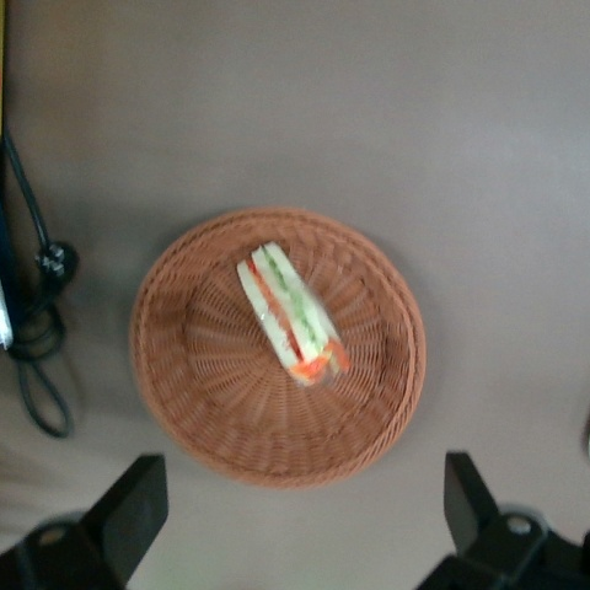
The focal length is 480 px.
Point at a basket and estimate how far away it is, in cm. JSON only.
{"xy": [192, 406], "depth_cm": 51.2}
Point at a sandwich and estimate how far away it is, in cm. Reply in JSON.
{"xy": [293, 315], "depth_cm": 41.2}
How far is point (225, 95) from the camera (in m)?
0.462
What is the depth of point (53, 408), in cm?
54.9
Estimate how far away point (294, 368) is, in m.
0.400
